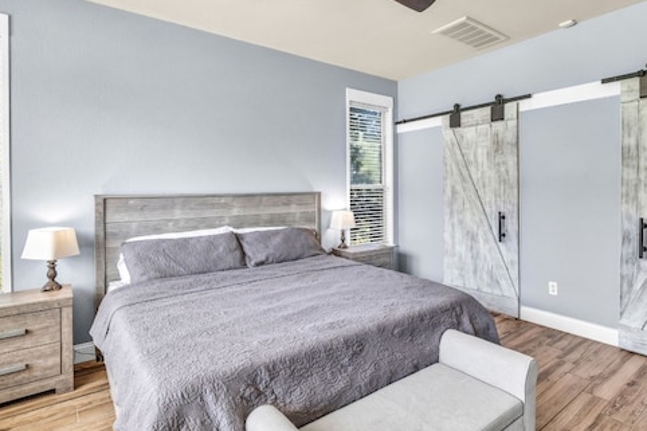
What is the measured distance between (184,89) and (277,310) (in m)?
2.32

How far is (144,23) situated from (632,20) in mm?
4035

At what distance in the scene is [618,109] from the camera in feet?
9.15

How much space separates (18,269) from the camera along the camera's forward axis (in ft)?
9.62

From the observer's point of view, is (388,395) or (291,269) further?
(291,269)

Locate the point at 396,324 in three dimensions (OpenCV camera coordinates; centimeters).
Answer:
(39, 57, 195)

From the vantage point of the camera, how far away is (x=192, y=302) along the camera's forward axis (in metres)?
2.34

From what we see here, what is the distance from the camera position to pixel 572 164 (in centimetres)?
312

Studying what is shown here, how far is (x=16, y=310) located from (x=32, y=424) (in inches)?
26.4

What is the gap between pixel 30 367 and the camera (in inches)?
103

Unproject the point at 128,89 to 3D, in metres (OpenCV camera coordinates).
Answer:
(-1.59, -1.05, 3.21)

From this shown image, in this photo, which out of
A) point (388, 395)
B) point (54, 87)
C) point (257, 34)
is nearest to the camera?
point (388, 395)

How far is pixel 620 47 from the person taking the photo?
9.05 ft

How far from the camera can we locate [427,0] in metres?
2.01

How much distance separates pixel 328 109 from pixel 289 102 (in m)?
0.50

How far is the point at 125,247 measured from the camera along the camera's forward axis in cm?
298

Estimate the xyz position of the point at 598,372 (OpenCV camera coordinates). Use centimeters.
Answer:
(200, 114, 255)

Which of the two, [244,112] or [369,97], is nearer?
[244,112]

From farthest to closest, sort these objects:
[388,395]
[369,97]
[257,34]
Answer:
[369,97] > [257,34] > [388,395]

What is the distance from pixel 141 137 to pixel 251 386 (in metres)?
2.52

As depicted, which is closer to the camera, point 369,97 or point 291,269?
point 291,269

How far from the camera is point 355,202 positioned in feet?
15.3

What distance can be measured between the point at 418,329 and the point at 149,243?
211 centimetres
